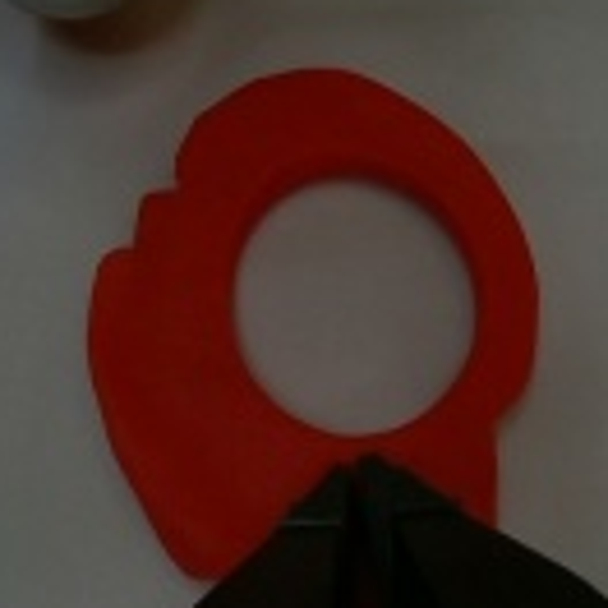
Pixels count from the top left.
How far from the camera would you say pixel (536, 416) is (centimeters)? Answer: 14.9 centimeters
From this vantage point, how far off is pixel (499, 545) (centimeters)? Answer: 10.0 centimeters
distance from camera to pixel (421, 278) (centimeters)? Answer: 15.9 centimeters
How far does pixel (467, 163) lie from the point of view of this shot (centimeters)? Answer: 16.4 centimeters
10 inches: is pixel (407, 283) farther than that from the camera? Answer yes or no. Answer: No
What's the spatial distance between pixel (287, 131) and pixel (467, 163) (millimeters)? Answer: 41 millimeters
